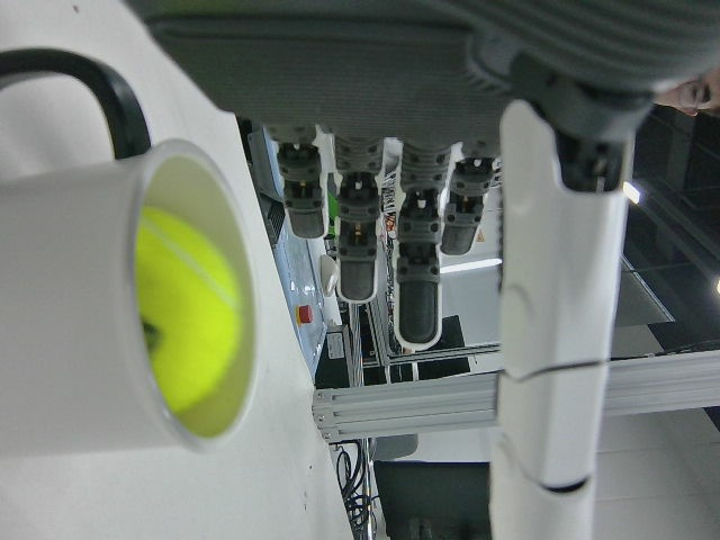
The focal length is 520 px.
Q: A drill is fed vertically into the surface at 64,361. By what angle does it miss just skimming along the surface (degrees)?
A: 4
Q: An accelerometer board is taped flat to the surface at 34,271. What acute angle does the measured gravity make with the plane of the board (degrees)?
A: 1
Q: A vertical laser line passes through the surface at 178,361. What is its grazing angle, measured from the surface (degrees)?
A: 19
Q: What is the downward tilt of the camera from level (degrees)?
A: 7
